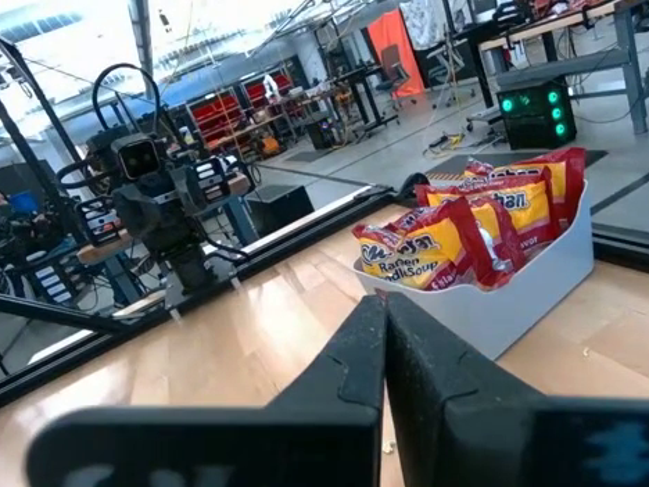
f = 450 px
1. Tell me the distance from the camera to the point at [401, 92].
Approx. 5.38m
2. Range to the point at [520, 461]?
Approx. 0.04m
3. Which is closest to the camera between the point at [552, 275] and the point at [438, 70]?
The point at [552, 275]
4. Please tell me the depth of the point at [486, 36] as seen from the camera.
Approx. 3.71m
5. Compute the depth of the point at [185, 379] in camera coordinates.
Approx. 0.53m
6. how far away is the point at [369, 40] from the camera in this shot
Approx. 5.34m
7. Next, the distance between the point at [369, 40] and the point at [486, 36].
Approx. 1.95m
